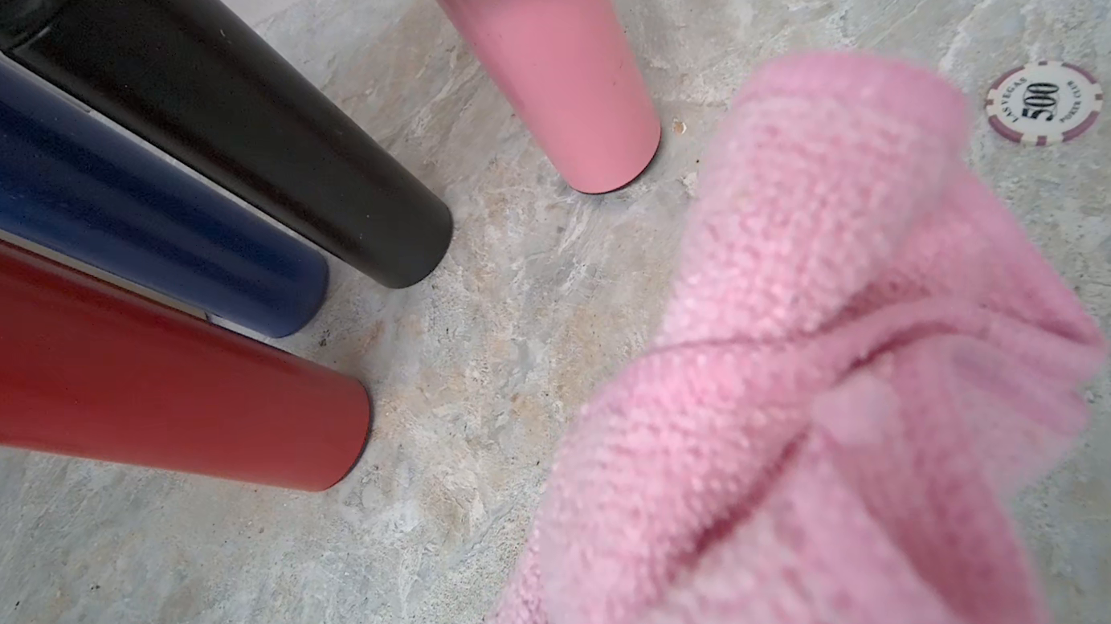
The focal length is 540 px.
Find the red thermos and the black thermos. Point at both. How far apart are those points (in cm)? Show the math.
Red thermos: at (109, 358), depth ≈ 20.7 cm
Black thermos: at (235, 125), depth ≈ 24.1 cm
Gap in the image plane ≈ 9.6 cm
Depth gap = 24.1 - 20.7 = 3.4 cm
Straight-line distance = √(gap in the image plane² + depth gap²) = √(9.6² + 3.4²) = 10.2 cm
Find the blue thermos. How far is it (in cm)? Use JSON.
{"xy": [66, 175], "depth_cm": 26.0}
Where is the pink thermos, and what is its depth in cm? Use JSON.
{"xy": [524, 9], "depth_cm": 21.3}
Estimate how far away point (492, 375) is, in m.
0.296
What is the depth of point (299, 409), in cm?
27.9
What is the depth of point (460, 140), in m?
0.384
